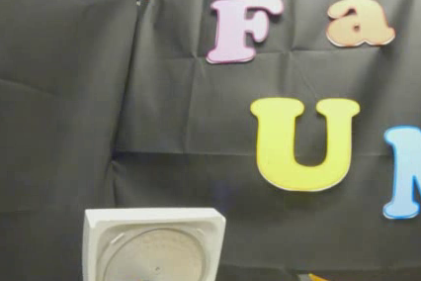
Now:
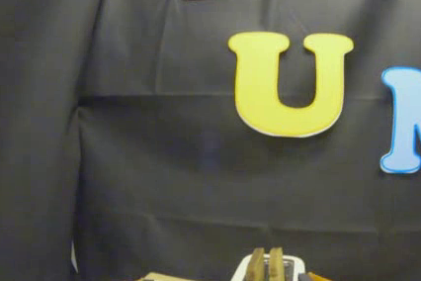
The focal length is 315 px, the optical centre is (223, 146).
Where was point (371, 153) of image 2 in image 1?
[375, 203]
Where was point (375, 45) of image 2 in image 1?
[379, 105]
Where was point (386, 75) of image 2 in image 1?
[389, 134]
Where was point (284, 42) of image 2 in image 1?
[299, 106]
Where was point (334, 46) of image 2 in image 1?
[343, 109]
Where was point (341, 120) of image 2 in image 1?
[349, 175]
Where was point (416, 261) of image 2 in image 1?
out of view
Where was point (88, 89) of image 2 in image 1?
[122, 145]
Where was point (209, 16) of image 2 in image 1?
[232, 80]
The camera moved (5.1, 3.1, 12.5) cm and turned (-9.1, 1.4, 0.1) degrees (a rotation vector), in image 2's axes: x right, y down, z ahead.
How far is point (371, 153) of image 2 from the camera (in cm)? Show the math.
In image 1: (375, 203)
Lens distortion: too large to triangulate
Depth by eye: about 76.5 cm
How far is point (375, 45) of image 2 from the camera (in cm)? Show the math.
In image 1: (379, 105)
Lens distortion: too large to triangulate
Depth by eye: about 76.7 cm
